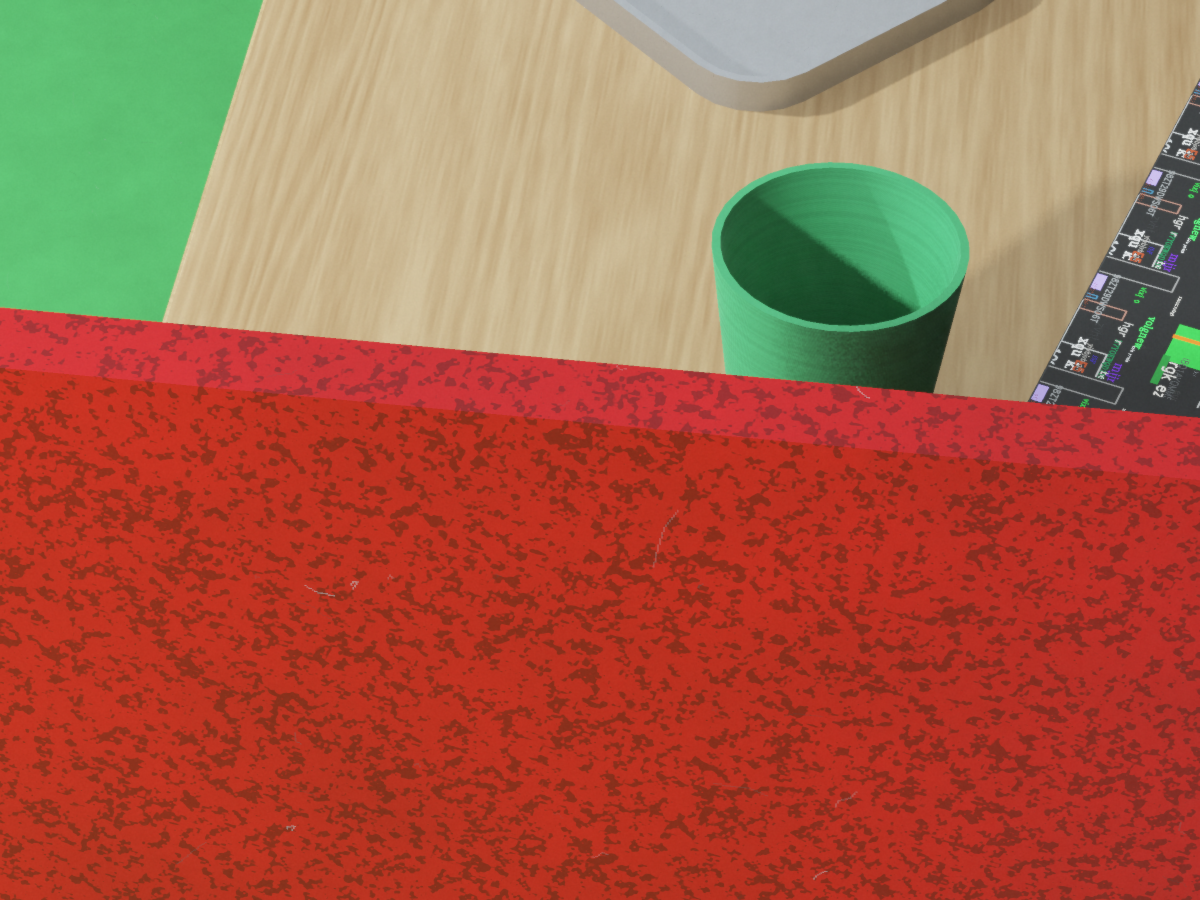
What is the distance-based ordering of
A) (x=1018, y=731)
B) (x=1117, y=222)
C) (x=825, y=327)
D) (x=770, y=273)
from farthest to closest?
(x=1117, y=222) > (x=770, y=273) > (x=825, y=327) > (x=1018, y=731)

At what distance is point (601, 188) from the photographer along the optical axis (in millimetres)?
1415

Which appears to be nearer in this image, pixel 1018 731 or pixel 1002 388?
pixel 1018 731

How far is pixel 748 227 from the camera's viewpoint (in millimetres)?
1248

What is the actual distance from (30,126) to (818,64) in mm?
1310

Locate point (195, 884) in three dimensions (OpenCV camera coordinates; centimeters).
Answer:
(-10.6, 11.3, 93.3)

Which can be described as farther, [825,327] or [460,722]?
[825,327]

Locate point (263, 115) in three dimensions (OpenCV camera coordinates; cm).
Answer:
(-13.6, -13.5, 144.6)

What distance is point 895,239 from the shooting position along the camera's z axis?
125.9cm

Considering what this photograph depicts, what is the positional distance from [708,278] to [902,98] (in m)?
0.14

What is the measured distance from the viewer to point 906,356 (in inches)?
47.54

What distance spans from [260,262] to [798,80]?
0.768 ft

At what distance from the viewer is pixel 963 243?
1221 millimetres

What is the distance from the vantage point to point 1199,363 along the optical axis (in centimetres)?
109.7

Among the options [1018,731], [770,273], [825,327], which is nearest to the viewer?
[1018,731]

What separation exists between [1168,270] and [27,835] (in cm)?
41.5

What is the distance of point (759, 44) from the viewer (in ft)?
4.85

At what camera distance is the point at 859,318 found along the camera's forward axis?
4.218 ft

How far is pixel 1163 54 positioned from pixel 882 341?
342mm

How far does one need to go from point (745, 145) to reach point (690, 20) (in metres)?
0.08

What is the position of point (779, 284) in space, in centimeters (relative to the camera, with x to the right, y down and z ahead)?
(6.4, -5.9, 127.4)

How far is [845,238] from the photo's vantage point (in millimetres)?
1267

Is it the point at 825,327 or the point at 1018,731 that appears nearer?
the point at 1018,731
